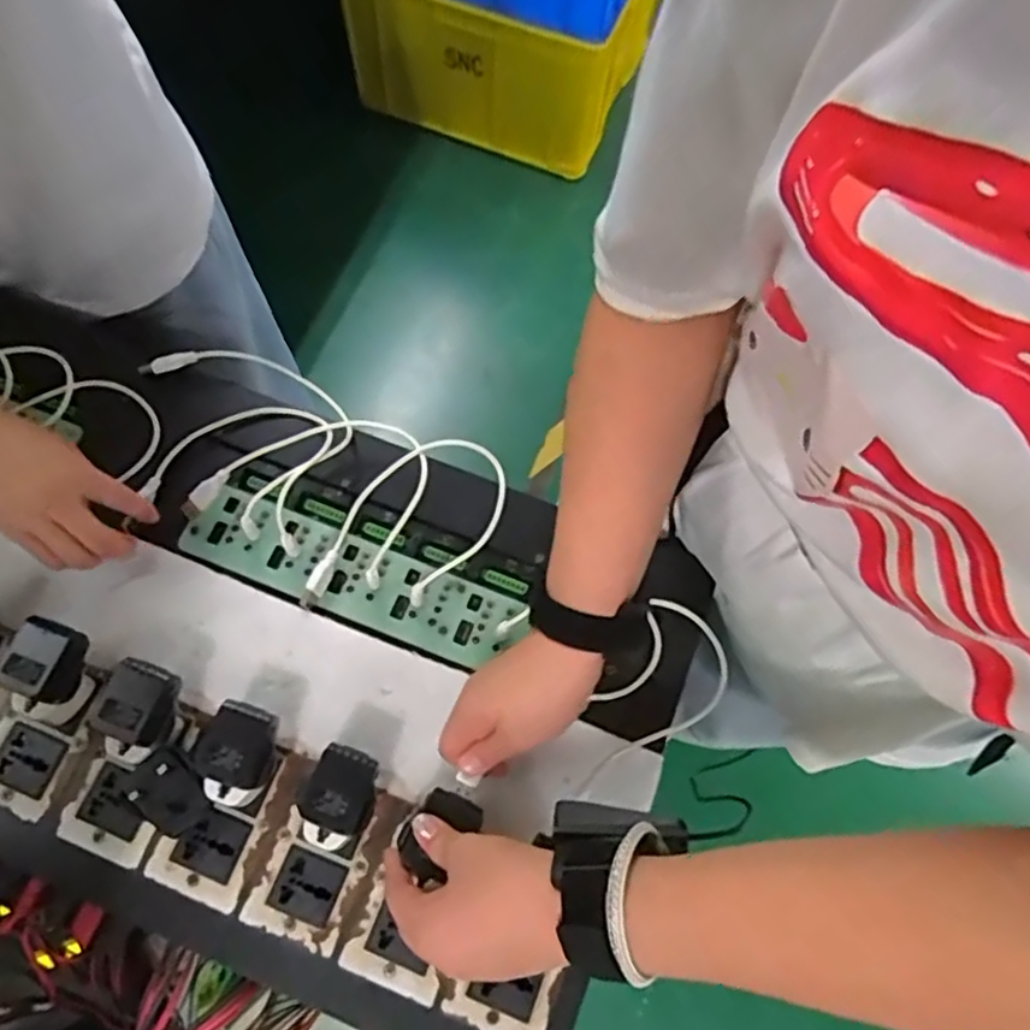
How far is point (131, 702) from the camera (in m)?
0.45
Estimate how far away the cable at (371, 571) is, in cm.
52.0
